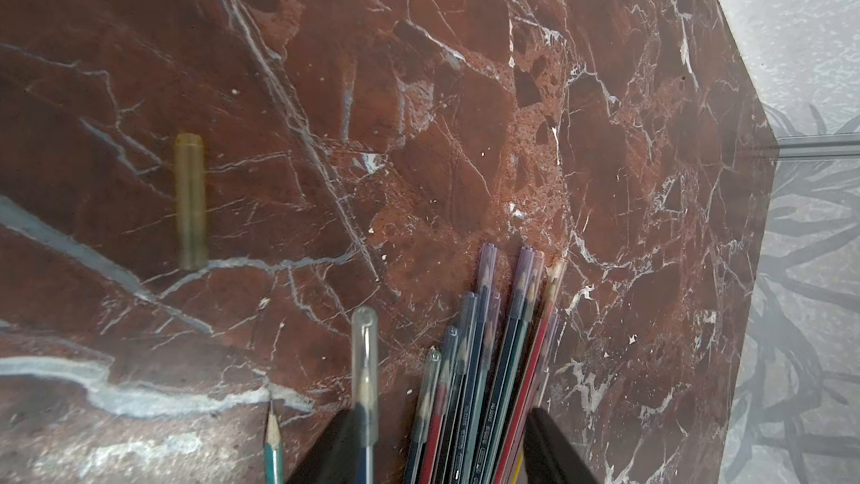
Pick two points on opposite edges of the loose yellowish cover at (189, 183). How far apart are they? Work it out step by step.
Physical span: about 5.0 cm
Endpoints: (188, 132), (192, 270)
Span in pixels = sqrt((192 - 188)^2 + (270 - 132)^2) = 138 px
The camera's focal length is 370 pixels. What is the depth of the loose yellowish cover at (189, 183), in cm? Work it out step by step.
Depth = focal length * physical span / span in pixels = 370 * 5.0 / 138 = 13.4 cm
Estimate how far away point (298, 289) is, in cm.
17.1
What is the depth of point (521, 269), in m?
0.256
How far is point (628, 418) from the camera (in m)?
0.384
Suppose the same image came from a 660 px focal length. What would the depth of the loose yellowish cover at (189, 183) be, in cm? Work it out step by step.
Depth = focal length * physical span / span in pixels = 660 * 5.0 / 138 = 23.9 cm
